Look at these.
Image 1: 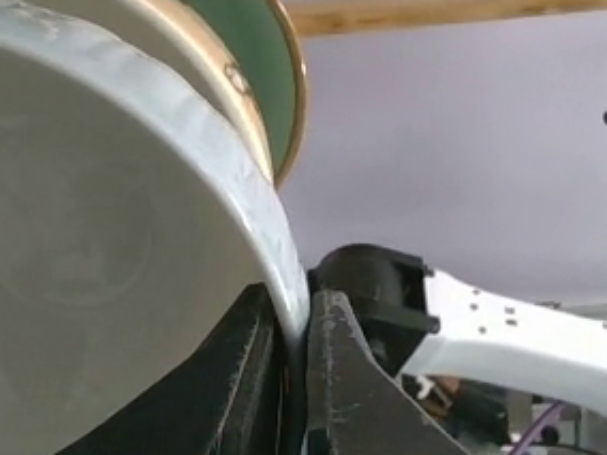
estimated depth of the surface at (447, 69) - 802 mm
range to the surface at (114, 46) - 125 mm
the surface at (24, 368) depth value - 171 mm
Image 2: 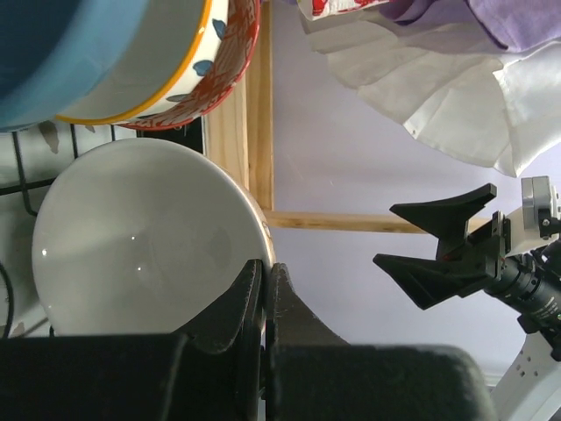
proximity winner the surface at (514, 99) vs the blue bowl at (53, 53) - The blue bowl at (53, 53)
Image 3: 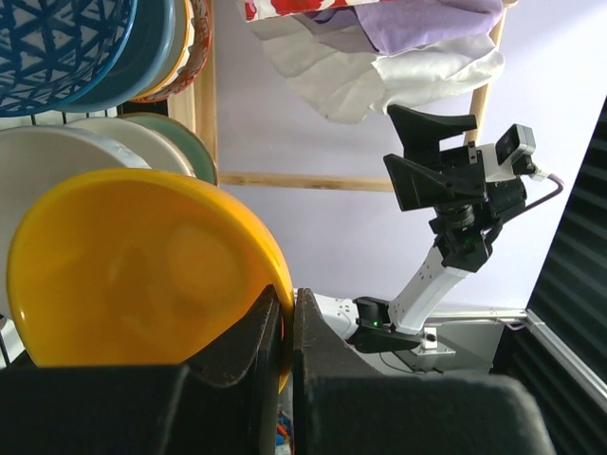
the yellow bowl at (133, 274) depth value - 172 mm
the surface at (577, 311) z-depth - 2413 mm
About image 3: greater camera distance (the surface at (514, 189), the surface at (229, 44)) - The surface at (229, 44)
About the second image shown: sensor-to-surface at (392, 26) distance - 342 mm
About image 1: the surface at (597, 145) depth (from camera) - 836 mm
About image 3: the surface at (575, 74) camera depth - 785 mm
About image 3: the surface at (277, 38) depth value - 555 mm
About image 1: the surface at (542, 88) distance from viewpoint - 805 mm
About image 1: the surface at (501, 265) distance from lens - 927 mm
